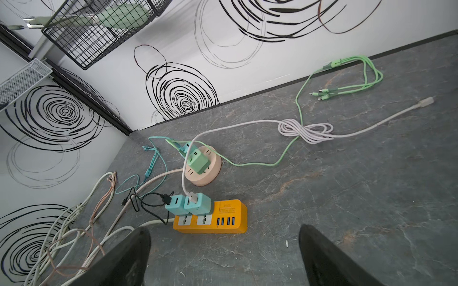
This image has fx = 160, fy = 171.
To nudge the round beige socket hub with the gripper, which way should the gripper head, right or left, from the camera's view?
left
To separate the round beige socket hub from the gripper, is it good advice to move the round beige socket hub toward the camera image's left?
yes
